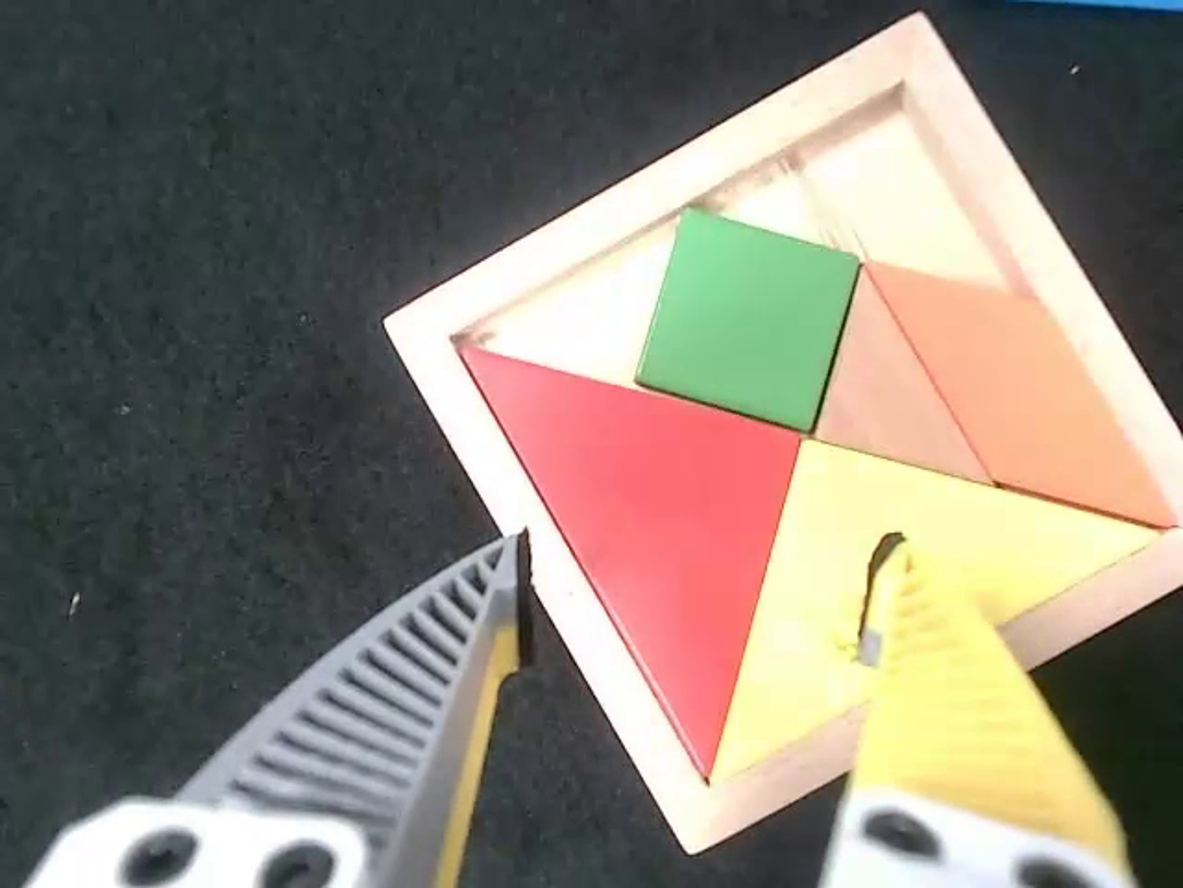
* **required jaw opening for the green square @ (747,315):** 0.035 m
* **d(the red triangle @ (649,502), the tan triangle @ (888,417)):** 0.048 m
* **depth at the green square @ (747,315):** 0.161 m
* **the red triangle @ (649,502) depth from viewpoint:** 0.162 m
